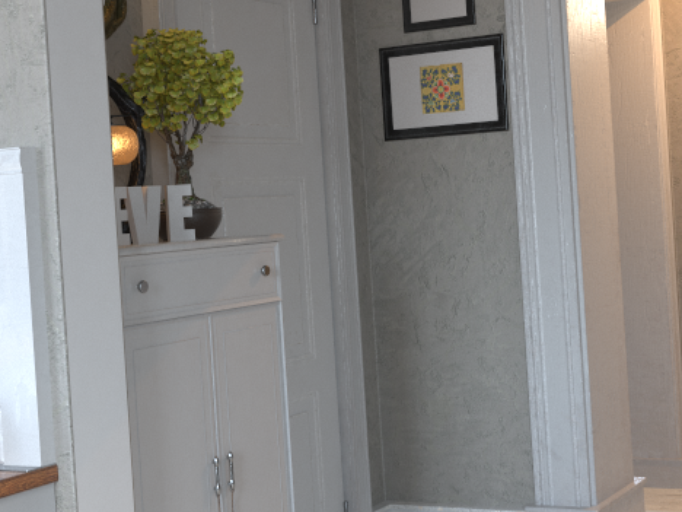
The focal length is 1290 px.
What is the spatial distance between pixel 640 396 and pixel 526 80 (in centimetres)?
207

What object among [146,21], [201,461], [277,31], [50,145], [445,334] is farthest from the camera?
[445,334]

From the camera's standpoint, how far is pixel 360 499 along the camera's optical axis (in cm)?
445

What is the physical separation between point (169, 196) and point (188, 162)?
0.74ft

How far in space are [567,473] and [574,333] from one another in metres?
0.47

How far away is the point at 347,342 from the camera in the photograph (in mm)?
4424

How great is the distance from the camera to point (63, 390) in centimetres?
277

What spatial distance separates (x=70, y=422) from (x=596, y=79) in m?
2.39

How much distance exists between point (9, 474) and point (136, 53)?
1123 millimetres

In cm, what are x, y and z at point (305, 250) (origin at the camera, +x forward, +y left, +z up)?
(430, 11, 2)

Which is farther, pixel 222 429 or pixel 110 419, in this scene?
pixel 222 429

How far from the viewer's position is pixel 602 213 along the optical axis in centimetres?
441

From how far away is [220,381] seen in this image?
3261 mm

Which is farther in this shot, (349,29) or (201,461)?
(349,29)

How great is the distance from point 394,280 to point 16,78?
6.82 feet

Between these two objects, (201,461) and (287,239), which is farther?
(287,239)

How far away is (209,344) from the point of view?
3229 mm

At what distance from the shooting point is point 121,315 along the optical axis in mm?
2906

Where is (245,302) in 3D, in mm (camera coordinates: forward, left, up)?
(3343, 239, -118)

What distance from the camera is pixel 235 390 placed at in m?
3.31

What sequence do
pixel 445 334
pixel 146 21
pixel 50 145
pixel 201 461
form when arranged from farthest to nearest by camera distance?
pixel 445 334 → pixel 146 21 → pixel 201 461 → pixel 50 145

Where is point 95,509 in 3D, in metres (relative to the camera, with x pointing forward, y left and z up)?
(2.82, 0.51, -0.53)

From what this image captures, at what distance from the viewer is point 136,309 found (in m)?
3.00
